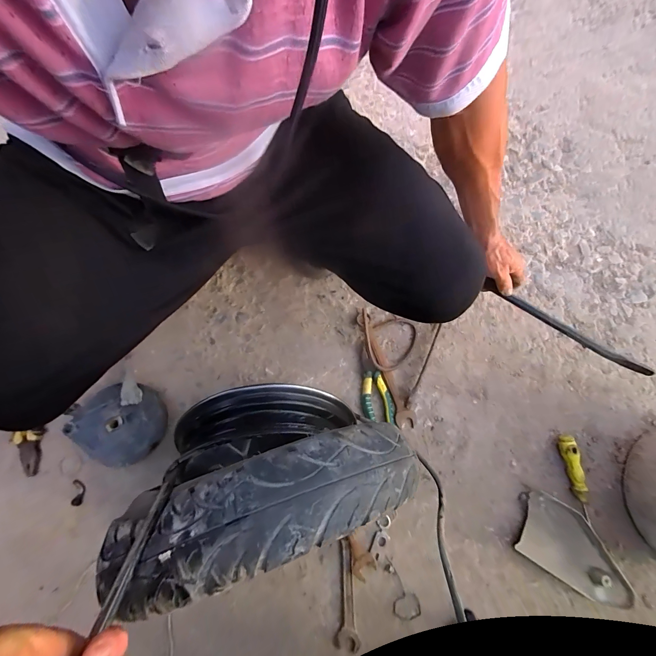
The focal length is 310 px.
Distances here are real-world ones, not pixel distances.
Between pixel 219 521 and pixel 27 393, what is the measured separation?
357 mm

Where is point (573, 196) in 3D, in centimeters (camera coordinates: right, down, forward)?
(60.4, -32.3, 76.7)

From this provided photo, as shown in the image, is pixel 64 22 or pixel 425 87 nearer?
pixel 64 22

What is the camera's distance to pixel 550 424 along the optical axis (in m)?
0.624

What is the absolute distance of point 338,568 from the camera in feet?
1.845

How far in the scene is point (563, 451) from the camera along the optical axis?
0.601m

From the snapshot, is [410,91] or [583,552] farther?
[583,552]

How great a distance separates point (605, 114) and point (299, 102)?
1.090m

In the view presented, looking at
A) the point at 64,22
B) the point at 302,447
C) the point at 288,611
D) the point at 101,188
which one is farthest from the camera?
the point at 288,611

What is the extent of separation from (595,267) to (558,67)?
1.987 ft

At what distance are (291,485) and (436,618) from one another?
510 millimetres

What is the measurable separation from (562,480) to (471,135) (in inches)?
24.73

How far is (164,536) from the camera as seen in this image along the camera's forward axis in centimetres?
25.6

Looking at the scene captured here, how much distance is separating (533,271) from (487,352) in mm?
228

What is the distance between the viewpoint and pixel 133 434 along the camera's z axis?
1.820 feet

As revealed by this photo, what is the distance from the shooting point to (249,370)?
2.125ft

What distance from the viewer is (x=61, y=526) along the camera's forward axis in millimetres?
574

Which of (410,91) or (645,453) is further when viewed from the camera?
(645,453)

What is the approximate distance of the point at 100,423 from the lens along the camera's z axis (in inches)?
21.99

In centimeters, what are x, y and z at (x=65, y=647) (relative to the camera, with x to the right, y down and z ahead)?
(-16.3, 19.9, 19.4)

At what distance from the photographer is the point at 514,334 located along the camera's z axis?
0.673 metres

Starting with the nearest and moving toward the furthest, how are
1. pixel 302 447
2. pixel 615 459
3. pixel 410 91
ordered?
pixel 302 447 < pixel 410 91 < pixel 615 459

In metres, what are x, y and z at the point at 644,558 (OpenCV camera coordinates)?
(0.569, 0.413, 0.560)
